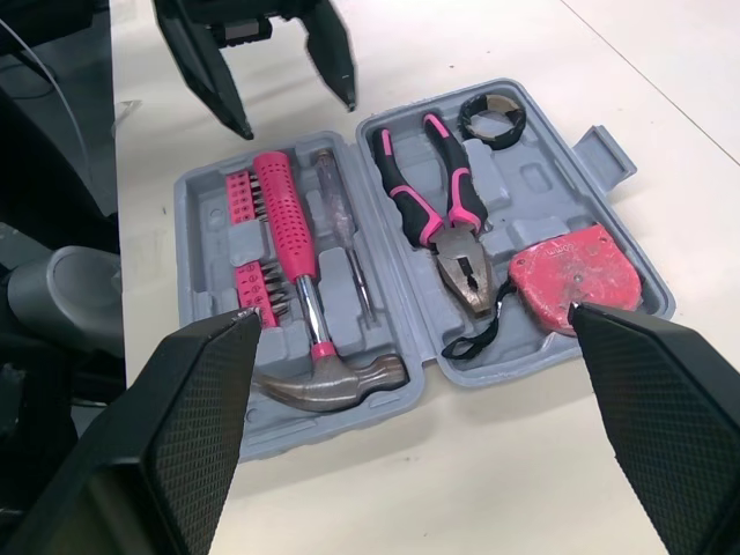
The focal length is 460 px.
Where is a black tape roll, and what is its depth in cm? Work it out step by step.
Position in the image: (483, 103)
Edges: (460, 108), (522, 131)
Span in pixels = √((522 - 460)² + (131 - 108)²) = 66 px
Real span ≈ 4.4 cm
Depth = focal length × real span / span in pixels = 460 × 4.4 / 66 = 30.7 cm
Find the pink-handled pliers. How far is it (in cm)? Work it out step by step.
Position in the image: (458, 253)
Edges: (404, 232), (482, 203)
Span in pixels = √((482 - 404)² + (232 - 203)²) = 83 px
Real span ≈ 4.9 cm
Depth = focal length × real span / span in pixels = 460 × 4.9 / 83 = 27.2 cm
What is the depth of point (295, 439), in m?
0.21
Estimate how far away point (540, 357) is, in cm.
21.9
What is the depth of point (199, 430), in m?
0.07
